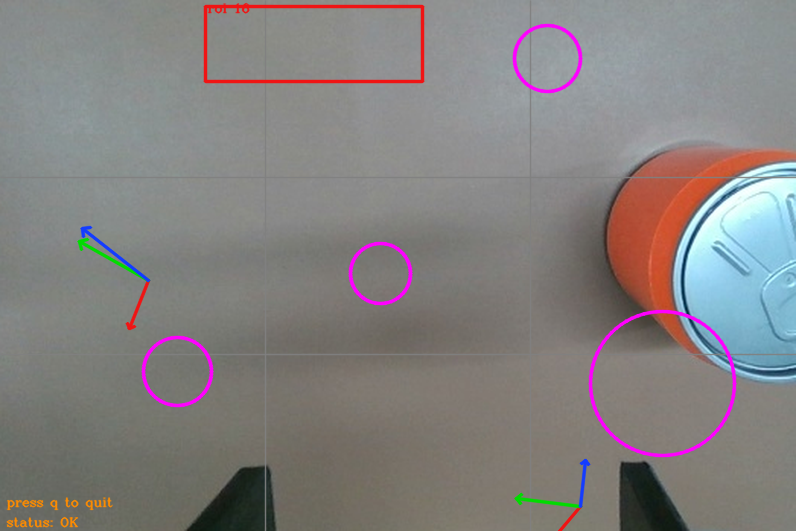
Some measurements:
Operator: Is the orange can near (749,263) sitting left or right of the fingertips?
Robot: Looks like right.
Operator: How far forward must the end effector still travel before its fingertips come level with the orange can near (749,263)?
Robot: Still 26.4cm.
